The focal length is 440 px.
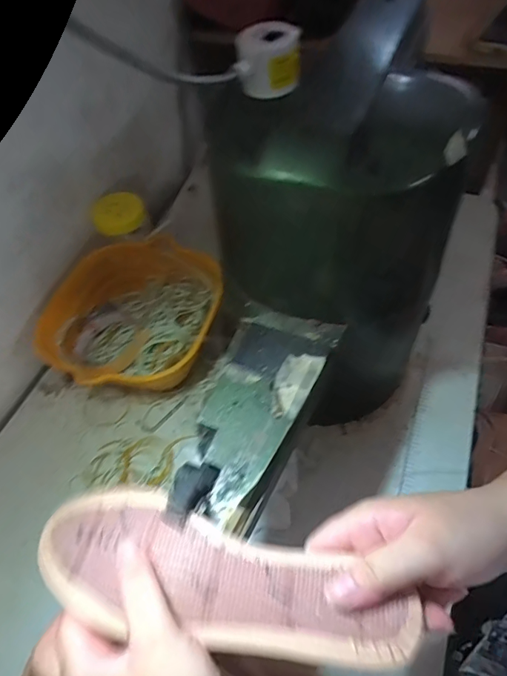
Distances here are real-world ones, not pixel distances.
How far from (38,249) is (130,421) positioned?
23.1 cm

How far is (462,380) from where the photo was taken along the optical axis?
53.1 cm

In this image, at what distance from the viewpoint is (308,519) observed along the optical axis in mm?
446

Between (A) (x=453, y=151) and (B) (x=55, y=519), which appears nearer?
(A) (x=453, y=151)

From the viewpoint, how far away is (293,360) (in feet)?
1.139

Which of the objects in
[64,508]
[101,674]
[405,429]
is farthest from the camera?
[405,429]

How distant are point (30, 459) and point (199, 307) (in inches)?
10.37

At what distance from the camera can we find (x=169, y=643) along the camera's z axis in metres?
0.222

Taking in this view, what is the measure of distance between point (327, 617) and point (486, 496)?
0.396 ft

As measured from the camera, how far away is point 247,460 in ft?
1.000

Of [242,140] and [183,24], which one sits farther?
[183,24]

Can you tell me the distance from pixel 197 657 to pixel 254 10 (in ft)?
2.232

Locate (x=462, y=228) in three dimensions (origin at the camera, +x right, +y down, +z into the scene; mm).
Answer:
(286, -150, 597)

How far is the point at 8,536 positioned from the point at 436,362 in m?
0.522

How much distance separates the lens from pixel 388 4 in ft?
1.309

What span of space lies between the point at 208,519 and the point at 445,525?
14.0cm

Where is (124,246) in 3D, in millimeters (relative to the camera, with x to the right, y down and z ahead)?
(-172, -123, 585)

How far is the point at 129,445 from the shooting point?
50.2cm

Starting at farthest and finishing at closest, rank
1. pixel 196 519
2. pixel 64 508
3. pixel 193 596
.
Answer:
pixel 64 508 > pixel 196 519 > pixel 193 596

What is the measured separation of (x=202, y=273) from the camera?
58.2 centimetres

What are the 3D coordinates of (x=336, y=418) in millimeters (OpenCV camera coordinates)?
(115, 111, 600)

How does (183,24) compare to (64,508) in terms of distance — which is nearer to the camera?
(64,508)

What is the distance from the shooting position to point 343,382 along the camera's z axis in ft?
1.874
